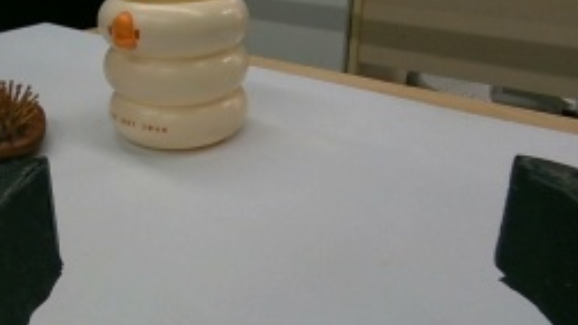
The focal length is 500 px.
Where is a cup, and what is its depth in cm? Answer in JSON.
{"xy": [174, 67], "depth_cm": 32.1}
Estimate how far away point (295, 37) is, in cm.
161.4
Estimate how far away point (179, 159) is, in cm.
34.3
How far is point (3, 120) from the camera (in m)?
0.34
